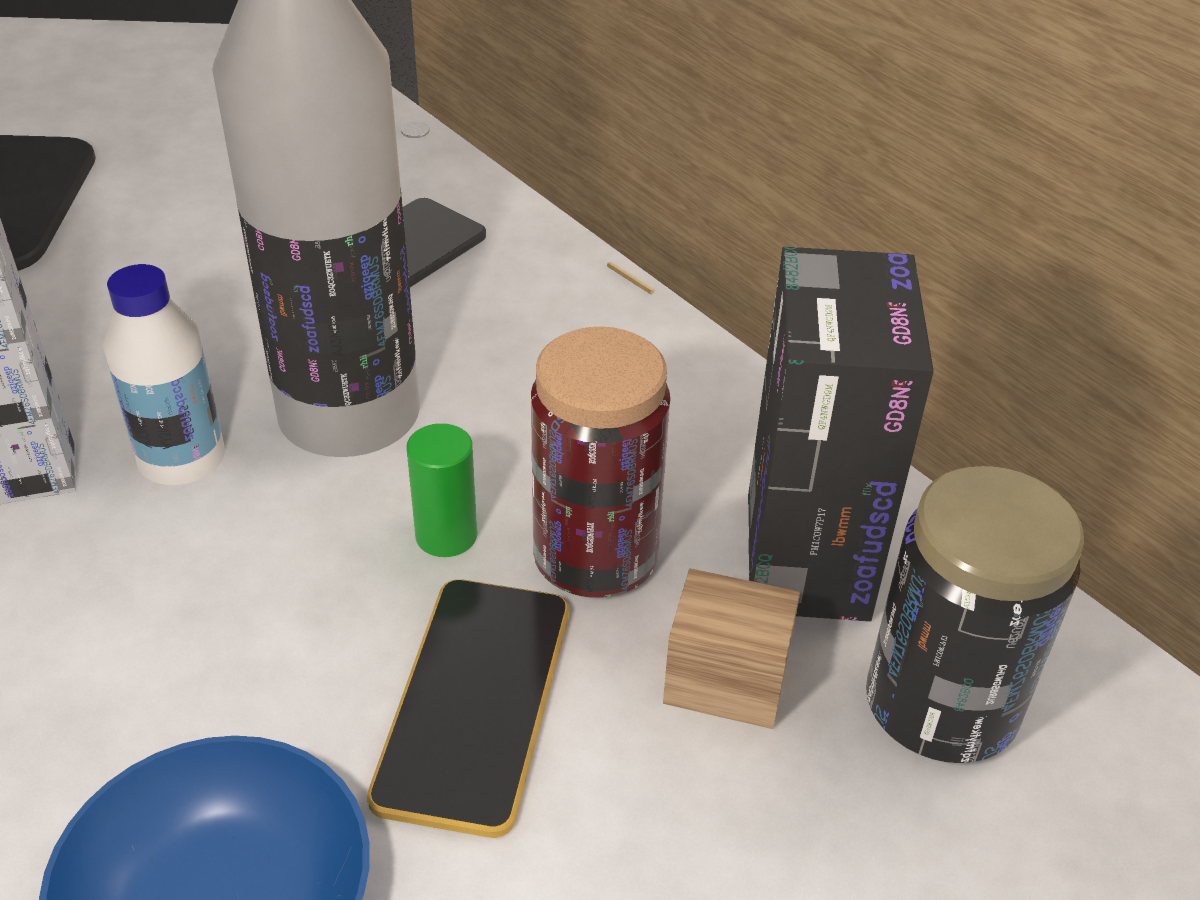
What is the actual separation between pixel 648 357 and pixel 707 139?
0.685 metres

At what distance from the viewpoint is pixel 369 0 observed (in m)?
2.992

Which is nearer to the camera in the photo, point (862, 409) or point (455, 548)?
point (862, 409)

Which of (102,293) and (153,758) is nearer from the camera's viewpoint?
(153,758)

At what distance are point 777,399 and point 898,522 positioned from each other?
17.4 centimetres

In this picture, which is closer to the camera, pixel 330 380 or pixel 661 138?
pixel 330 380

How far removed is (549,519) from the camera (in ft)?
2.309

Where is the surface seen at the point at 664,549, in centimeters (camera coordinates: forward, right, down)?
(76.5, 3.6, 5.6)

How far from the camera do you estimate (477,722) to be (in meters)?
0.667

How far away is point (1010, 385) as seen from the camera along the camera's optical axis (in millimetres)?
1124

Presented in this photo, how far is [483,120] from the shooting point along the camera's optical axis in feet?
5.312

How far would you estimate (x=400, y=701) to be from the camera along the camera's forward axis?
67.6cm

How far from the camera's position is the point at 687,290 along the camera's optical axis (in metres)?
1.433

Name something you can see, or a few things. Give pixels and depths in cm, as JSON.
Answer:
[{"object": "cylinder", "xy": [442, 489], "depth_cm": 71.9}, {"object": "phone", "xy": [471, 710], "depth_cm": 67.2}]

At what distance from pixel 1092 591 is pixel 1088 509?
0.266 ft

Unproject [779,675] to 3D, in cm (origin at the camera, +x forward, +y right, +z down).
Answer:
(64.8, 8.6, 10.8)

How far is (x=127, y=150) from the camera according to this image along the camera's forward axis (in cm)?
106.0

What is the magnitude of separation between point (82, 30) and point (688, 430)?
2.381ft
